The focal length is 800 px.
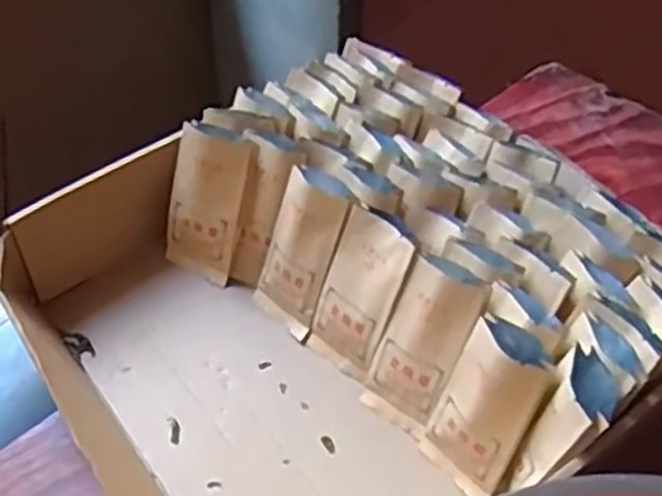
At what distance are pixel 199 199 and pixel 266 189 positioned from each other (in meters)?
0.047

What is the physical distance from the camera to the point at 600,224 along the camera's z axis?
0.481 metres

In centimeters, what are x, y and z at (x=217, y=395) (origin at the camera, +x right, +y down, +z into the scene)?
(-7.3, 9.4, 51.0)

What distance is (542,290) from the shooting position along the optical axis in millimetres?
460

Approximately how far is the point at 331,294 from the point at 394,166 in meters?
0.091

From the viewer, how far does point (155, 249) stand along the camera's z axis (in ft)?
1.916

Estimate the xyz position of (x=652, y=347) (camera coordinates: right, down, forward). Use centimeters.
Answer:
(16.6, 5.1, 42.0)

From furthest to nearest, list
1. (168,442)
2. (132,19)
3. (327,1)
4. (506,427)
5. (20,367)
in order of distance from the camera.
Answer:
(20,367)
(132,19)
(327,1)
(168,442)
(506,427)

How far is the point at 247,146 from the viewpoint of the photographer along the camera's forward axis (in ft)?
1.716

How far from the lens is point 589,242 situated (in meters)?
0.468

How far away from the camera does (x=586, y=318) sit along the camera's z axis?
431 millimetres

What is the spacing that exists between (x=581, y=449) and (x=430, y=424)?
4.00 inches

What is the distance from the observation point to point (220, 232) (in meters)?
0.550

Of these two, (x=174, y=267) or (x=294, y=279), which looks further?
(x=174, y=267)

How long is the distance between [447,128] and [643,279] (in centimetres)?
16.5

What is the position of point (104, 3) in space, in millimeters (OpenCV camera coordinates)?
(-284, -307, 995)

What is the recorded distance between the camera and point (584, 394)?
408mm

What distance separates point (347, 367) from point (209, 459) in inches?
4.21

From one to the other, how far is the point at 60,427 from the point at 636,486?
1.092 feet

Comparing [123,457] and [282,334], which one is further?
[282,334]

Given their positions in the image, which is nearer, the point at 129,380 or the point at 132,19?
the point at 129,380

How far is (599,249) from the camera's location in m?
0.464

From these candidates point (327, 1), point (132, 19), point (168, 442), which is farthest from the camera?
point (132, 19)
